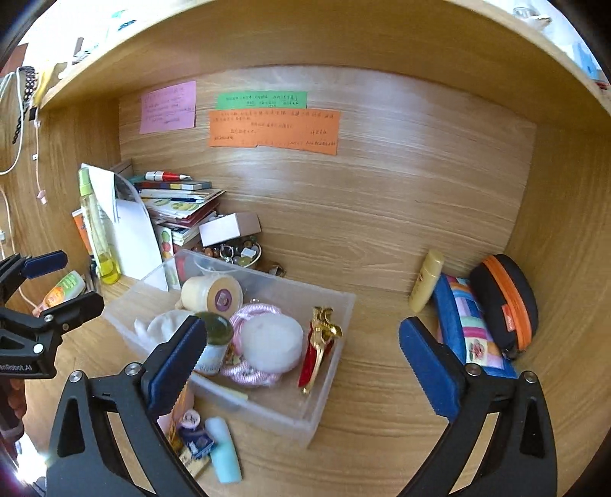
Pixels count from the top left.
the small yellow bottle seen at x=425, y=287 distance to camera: 32.0 cm
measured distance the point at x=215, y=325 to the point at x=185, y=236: 17.8 cm
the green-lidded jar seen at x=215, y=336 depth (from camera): 18.7 cm
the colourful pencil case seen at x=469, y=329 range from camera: 22.9 cm
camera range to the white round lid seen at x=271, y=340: 22.6 cm
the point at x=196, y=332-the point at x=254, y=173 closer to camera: the point at x=196, y=332
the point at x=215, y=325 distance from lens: 19.7 cm
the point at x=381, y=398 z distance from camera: 22.4 cm
